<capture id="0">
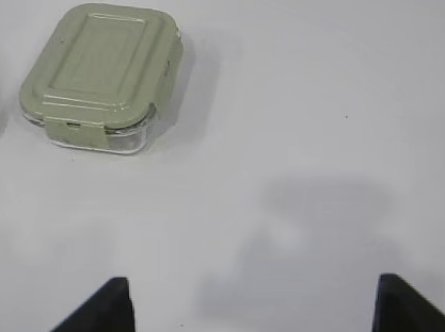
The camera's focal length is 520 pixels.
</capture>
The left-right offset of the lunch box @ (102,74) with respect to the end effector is 0.109 m to the left.
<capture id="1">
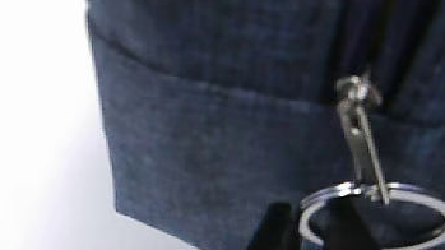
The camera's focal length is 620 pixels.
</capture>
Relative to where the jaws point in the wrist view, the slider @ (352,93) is 0.039 m up.
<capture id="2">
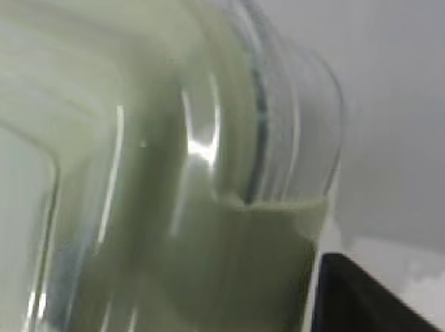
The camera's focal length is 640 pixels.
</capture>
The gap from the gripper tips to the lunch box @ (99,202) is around 0.026 m.
